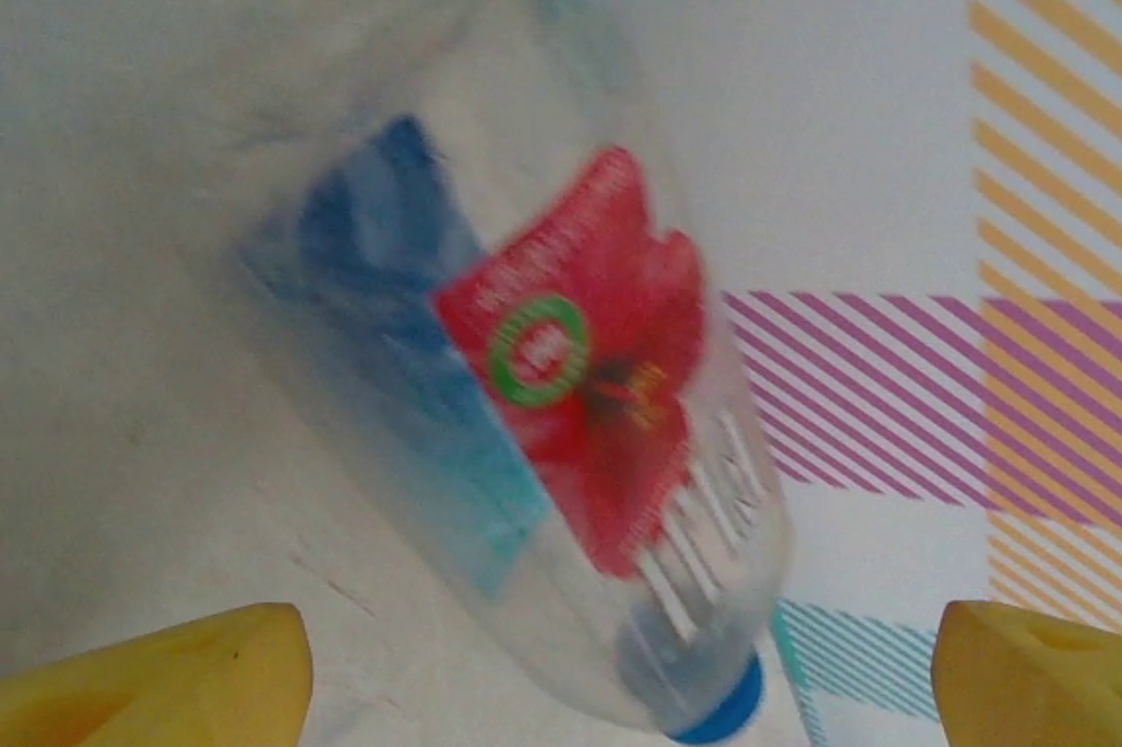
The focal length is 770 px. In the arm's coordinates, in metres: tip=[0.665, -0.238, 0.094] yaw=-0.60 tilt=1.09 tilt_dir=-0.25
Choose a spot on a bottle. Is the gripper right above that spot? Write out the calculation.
Bottle: pixel (540, 411)
Going straight down, the gripper lands at: (297, 555)
Offset right in the picture ≈ -0.007 m, after correcting for the viewing angle (in raw pixels, the point is right of the landing spot)
Offset up in the picture ≈ 0.029 m
Picture right, in the arm's axes = (cos(yaw), sin(yaw)) = (cos(-0.60), sin(-0.60)) = (0.825, -0.565)
Picture up, in the arm's axes = (-sin(yaw), cos(yaw)) = (0.565, 0.825)
Move = offset right × picture right + offset up × picture up = -0.007 × (0.825, -0.565) + 0.029 × (0.565, 0.825) = (0.011, 0.028) m
Target = tip + move = (0.665, -0.238) + (0.011, 0.028) = (0.676, -0.210) m
Length of the move = √(0.011² + 0.028²) = 0.030 m
Lined up (within 0.02 m)? 0.030 ≥ 0.02, so no
